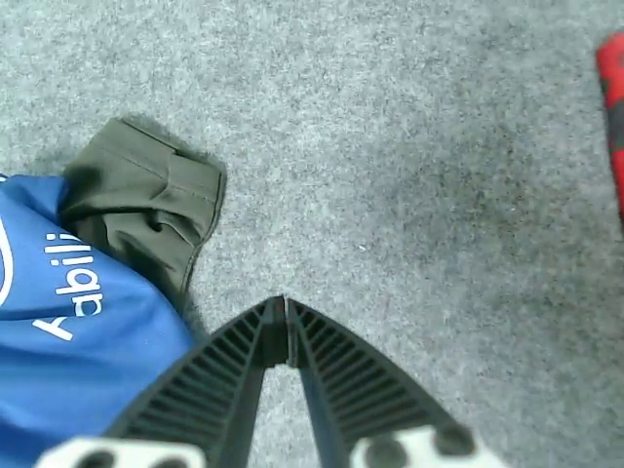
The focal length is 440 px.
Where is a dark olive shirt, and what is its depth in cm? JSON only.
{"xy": [146, 210], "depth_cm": 22.2}
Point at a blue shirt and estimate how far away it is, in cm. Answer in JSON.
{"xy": [67, 360], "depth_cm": 19.9}
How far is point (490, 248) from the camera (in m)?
0.213
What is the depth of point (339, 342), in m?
0.105
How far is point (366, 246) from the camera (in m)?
0.221
